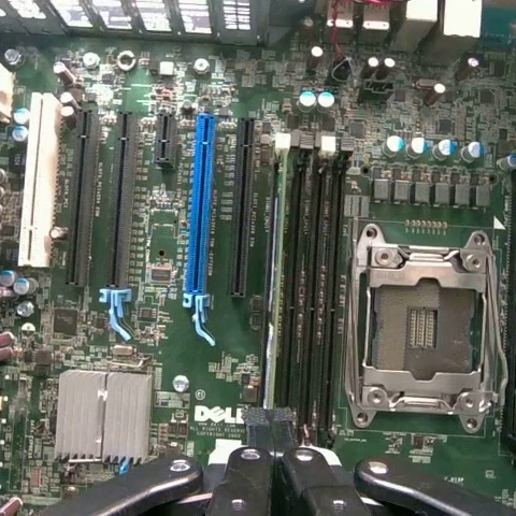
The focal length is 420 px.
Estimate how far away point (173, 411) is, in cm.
21.8
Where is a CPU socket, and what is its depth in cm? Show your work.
Pixel: (424, 309)
Opposite edges: (424, 412), (432, 247)
Apparent size = sqrt((432 - 424)^2 + (412 - 247)^2) = 165 px
Physical size: about 8.4 cm
Distance from the camera = focal length * physical size / apparent size = 420 * 8.4 / 165 = 21.4 cm
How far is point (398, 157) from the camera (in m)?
0.222
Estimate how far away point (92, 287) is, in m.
0.221
